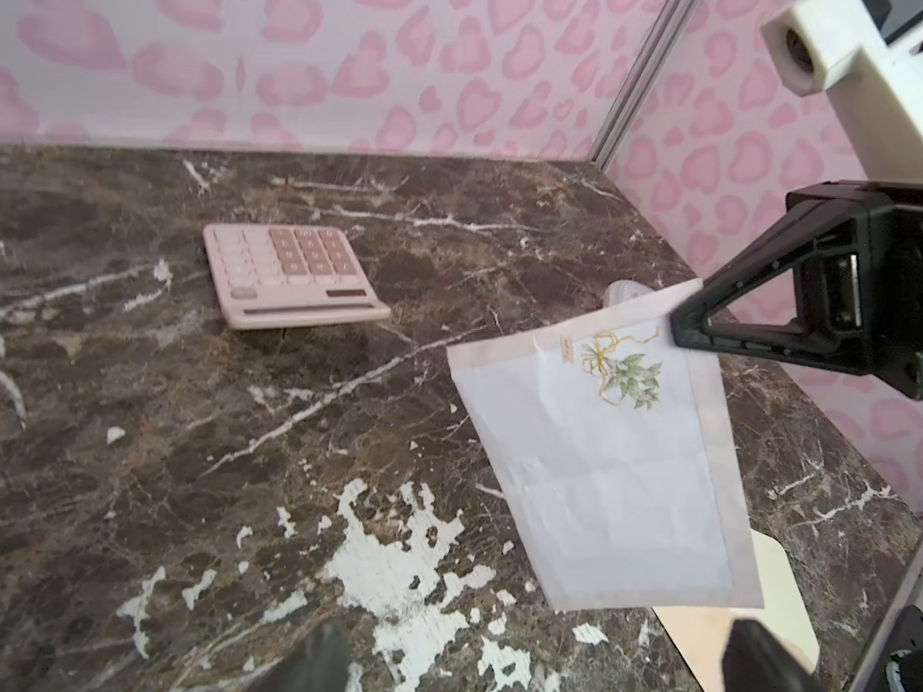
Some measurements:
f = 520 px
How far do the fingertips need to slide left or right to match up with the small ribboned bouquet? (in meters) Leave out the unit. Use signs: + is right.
+0.032
